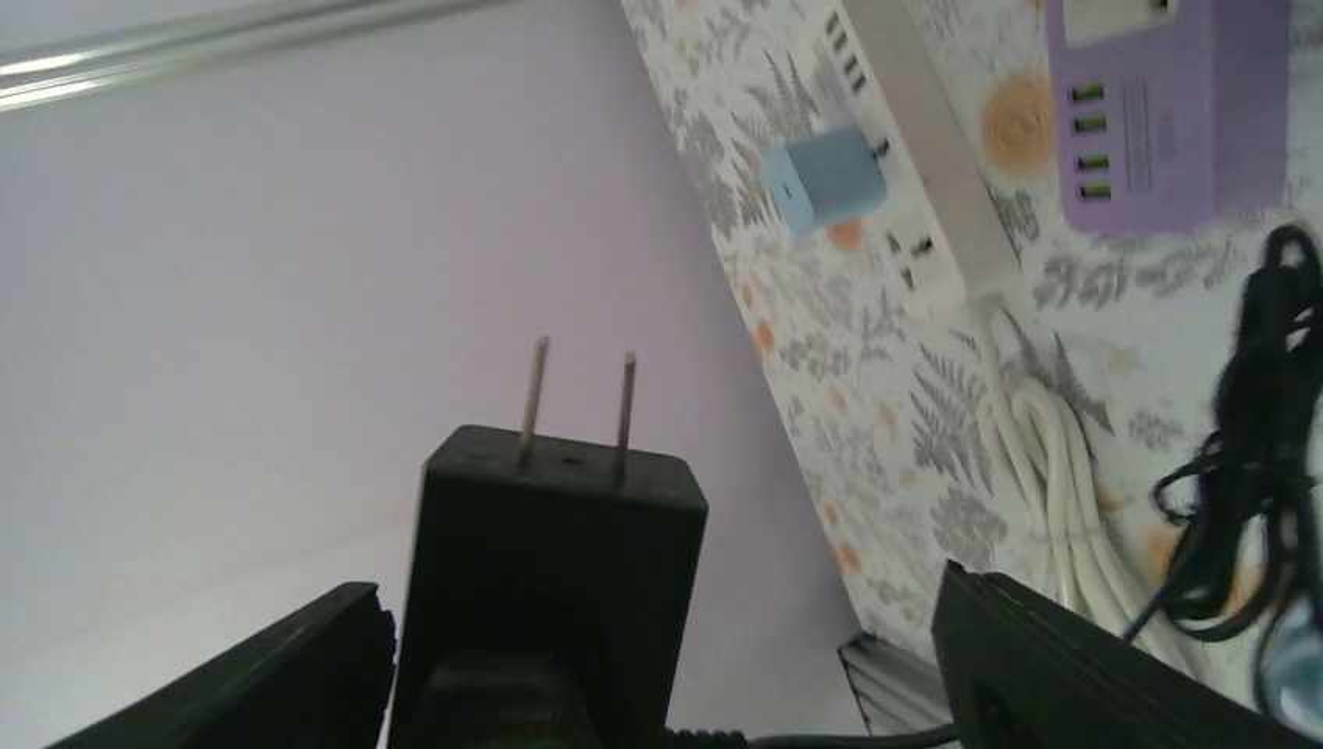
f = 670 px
### If a box is put right beside the black plug on its right-hand side in the picture, is it horizontally closer to the blue charger than the black plug is?
yes

### Would the black plug have to shift right in the image to move horizontally toward the white power strip?
yes

### If a background remover erased everything farther away than the nearer of the white power strip and the black plug, would the white power strip be erased?
yes

### Moving at the same steady speed straight from the camera, which could the gripper reach last, the black plug or the blue charger?
the blue charger

